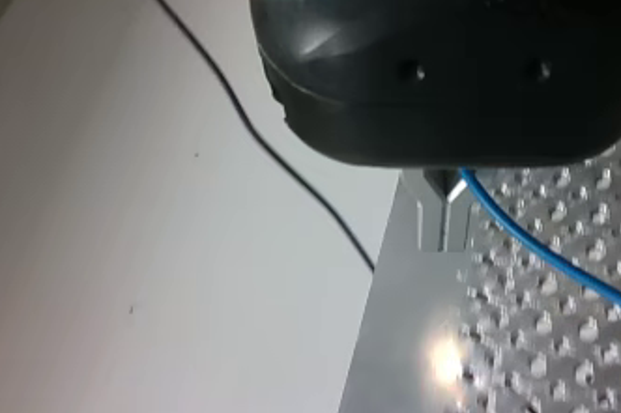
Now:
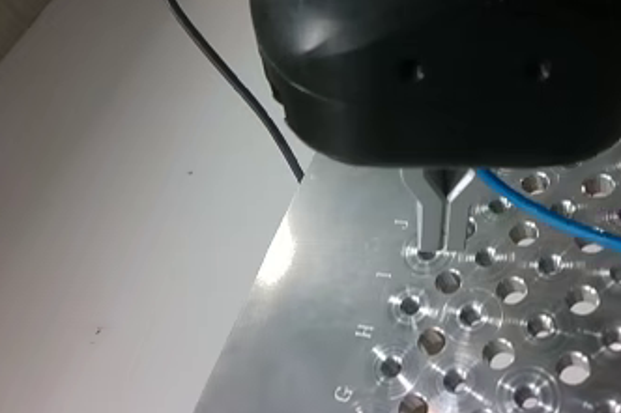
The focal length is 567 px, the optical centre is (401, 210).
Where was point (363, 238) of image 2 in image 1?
[427, 325]
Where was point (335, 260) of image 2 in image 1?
[409, 342]
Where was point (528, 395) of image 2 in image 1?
out of view
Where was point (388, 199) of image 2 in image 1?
[441, 293]
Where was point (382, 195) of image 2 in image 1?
[437, 290]
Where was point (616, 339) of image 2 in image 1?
[605, 403]
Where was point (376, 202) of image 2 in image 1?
[433, 296]
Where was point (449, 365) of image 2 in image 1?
out of view
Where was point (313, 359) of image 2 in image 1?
out of view
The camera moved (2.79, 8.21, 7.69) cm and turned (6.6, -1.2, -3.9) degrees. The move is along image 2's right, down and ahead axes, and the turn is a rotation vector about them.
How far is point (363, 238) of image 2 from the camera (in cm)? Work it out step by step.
In image 1: (427, 325)
Lens distortion: small
Corrected for the turn = (427, 325) rotated by (-6.6, 1.2, 3.9) degrees = (429, 397)
Parallax in y = 397 − 238 = 159 px
Pixels from centre = 397 − 210 = 187 px
Depth = (focal length × move down − pixels from centre × move ahead) / parallax = (567 × 8.21 − 187 × 7.69) / 159 = (4655.07 − 1438.03) / 159 = 3217.04 / 159 = 20.2 cm
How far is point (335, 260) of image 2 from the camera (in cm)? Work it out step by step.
In image 1: (409, 342)
Lens distortion: small
Corrected for the turn = (409, 342) rotated by (-6.6, 1.2, 3.9) degrees = (410, 414)
Parallax in y = 414 − 260 = 154 px
Pixels from centre = 414 − 210 = 204 px
Depth = (focal length × move down − pixels from centre × move ahead) / parallax = (567 × 8.21 − 204 × 7.69) / 154 = (4655.07 − 1568.76) / 154 = 3086.31 / 154 = 20.0 cm
